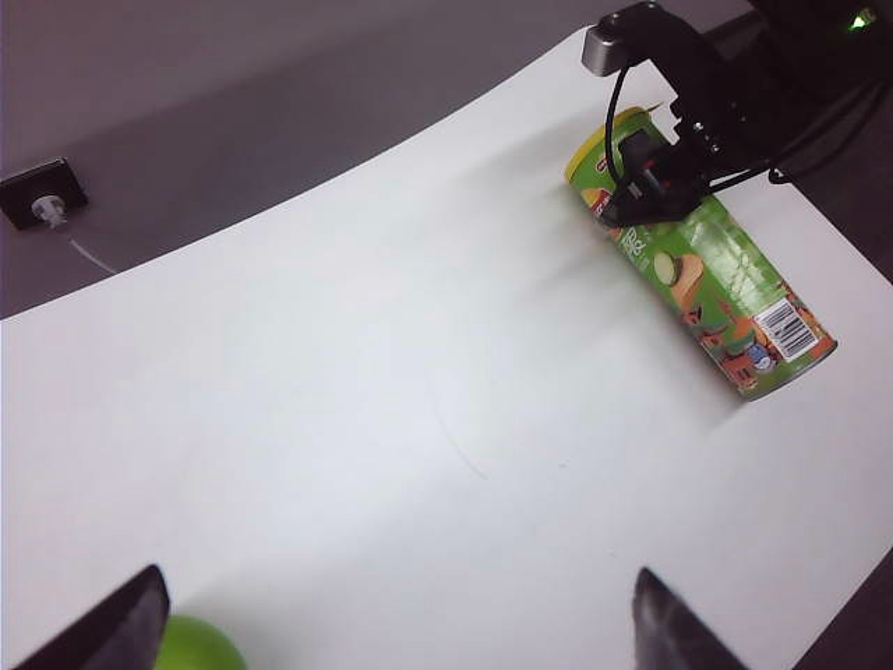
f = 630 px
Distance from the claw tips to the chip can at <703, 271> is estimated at 0.37 m.
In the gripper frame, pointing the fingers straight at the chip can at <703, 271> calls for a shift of 0.17 m right and 0.08 m down.
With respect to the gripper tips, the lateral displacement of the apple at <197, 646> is 0.11 m left.
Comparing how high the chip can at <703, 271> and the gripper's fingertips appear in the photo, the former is higher.
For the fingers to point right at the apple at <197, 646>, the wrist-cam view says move down.
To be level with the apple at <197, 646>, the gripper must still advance 0.11 m.
